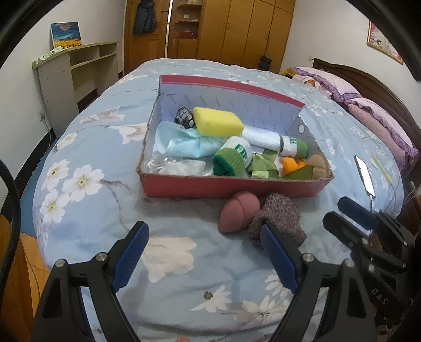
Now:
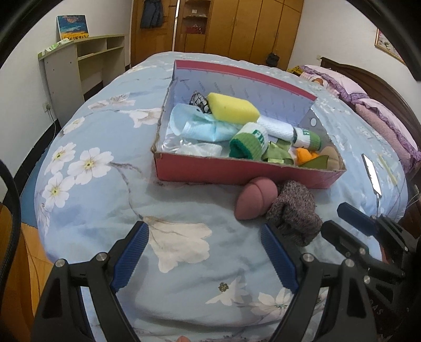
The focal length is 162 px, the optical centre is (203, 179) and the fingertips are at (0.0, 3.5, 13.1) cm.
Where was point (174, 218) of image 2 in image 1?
[161, 233]
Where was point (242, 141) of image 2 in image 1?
[224, 158]
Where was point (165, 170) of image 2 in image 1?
[150, 189]
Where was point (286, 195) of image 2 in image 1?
[268, 208]
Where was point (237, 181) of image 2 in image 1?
[220, 195]
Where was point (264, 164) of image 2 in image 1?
[245, 180]
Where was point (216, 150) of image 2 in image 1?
[200, 167]
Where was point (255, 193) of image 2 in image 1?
[236, 208]
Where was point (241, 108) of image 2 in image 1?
[224, 122]
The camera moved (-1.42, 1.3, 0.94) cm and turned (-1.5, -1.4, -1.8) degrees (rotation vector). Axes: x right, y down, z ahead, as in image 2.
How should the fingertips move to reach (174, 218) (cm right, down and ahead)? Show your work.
Same point in image 1: (161, 233)
Lens distortion: too large to triangulate
Depth ~ 15.7 cm
Right of the camera ~ -2.9 cm
Down from the camera ~ 3.9 cm
Offset = (right, down, depth) - fingertips = (-2.9, 3.9, 15.7) - (0.0, 3.5, 13.1) = (-2.9, 0.4, 2.6) cm
If I closed now, would that point be between the fingertips? no
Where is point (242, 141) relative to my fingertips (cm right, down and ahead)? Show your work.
Same point in image 1: (224, 158)
Lens distortion: too large to triangulate
Depth ~ 17.1 cm
Right of the camera ~ 4.3 cm
Down from the camera ~ -4.2 cm
Offset = (right, down, depth) - fingertips = (4.3, -4.2, 17.1) - (0.0, 3.5, 13.1) = (4.3, -7.7, 4.0) cm
If I closed now, would that point be between the fingertips? no
